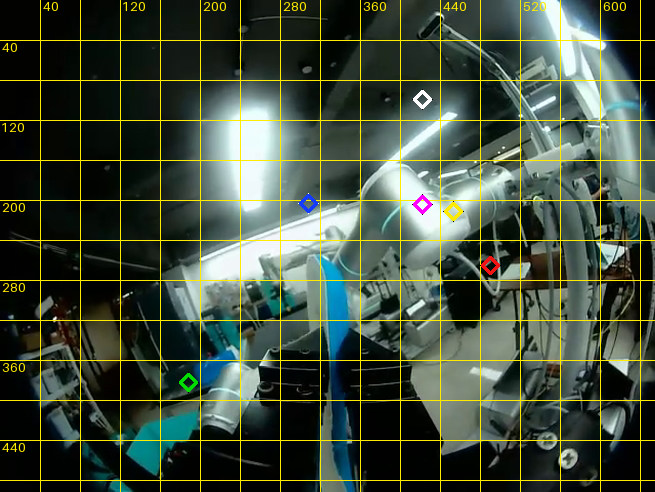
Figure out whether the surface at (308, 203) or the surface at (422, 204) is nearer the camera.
The surface at (422, 204).
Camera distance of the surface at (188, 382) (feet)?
4 feet.
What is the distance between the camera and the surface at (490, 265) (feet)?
6 feet.
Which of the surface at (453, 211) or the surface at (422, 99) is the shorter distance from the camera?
The surface at (453, 211).
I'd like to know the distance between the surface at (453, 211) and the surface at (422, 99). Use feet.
13 feet.
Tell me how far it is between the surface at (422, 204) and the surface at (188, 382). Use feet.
6 feet.
